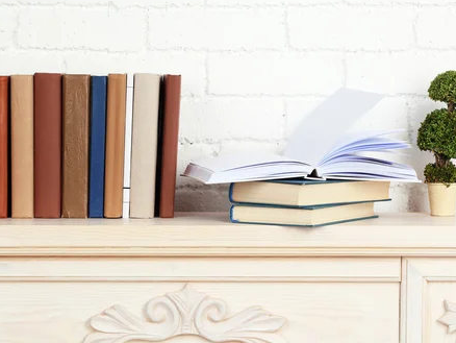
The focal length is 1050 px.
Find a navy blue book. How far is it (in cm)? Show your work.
Pixel: (308, 191)
Edges: (229, 193), (387, 191)
Span in the image = √((387 − 229)² + (193 − 191)²) = 158 px
Physical span ≈ 21.2 cm
Distance from the camera = focal length × physical span ÷ span in the image = 1050 × 21.2 ÷ 158 = 140.9 cm
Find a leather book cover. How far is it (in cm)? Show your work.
Pixel: (48, 145)
Edges: (47, 218), (48, 73)
Span in the image = √((48 − 47)² + (218 − 73)²) = 145 px
Physical span ≈ 20.2 cm
Distance from the camera = focal length × physical span ÷ span in the image = 1050 × 20.2 ÷ 145 = 146.3 cm
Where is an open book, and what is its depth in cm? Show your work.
Pixel: (319, 149)
Edges: (183, 174), (402, 130)
Span in the image = √((402 − 183)² + (174 − 130)²) = 223 px
Physical span ≈ 30.9 cm
Distance from the camera = focal length × physical span ÷ span in the image = 1050 × 30.9 ÷ 223 = 145.5 cm
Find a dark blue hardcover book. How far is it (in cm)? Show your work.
Pixel: (289, 224)
Edges: (230, 214), (377, 217)
Span in the image = √((377 − 230)² + (217 − 214)²) = 147 px
Physical span ≈ 20.0 cm
Distance from the camera = focal length × physical span ÷ span in the image = 1050 × 20.0 ÷ 147 = 142.9 cm
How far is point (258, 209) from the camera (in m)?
1.41
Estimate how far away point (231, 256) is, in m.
1.40
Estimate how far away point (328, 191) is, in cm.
139.6
